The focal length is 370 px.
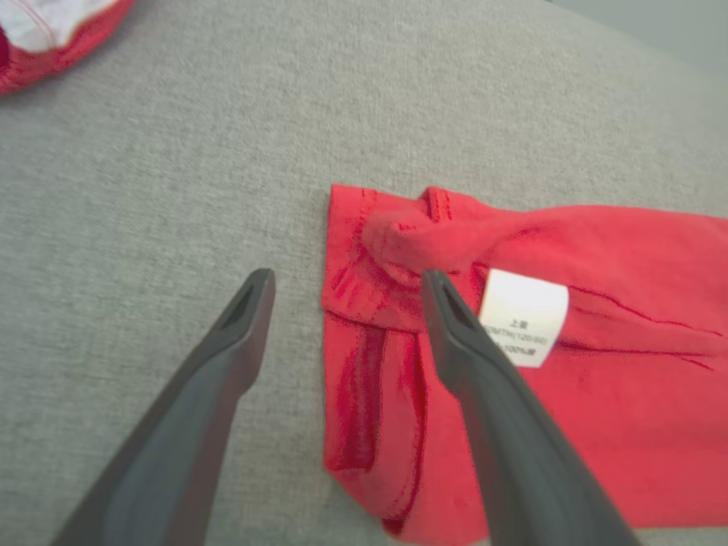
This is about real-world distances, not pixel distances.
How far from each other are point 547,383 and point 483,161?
104 millimetres

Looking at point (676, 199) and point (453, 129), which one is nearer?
point (453, 129)

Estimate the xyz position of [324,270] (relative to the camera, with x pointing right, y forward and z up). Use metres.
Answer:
(-0.014, 0.138, 0.001)

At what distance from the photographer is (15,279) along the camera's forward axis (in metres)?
0.11

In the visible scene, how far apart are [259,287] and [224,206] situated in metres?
0.06

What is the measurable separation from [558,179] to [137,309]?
0.20 metres

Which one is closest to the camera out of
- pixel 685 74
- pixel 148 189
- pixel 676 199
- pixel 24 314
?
pixel 24 314

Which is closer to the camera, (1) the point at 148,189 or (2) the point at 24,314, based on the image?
(2) the point at 24,314

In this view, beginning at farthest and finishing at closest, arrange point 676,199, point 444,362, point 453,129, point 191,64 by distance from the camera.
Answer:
point 676,199 > point 453,129 > point 191,64 > point 444,362

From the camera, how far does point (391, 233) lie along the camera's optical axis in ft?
0.41

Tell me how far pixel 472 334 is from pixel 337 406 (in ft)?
0.21

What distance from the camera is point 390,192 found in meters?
0.16

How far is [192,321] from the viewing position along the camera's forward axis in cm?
12.2

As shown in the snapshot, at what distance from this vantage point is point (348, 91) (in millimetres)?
173

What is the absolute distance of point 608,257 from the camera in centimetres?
15.2

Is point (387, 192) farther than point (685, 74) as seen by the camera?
No

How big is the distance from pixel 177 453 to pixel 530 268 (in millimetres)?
117

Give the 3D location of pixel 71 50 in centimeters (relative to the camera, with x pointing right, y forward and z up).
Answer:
(-11.4, 12.9, 8.7)

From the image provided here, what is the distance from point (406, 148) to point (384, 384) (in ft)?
0.35

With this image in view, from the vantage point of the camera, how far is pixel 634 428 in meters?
0.15

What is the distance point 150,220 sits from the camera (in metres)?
0.13

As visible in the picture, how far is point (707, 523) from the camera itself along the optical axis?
158 mm

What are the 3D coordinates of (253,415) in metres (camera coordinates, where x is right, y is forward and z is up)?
(-0.036, 0.119, -0.047)
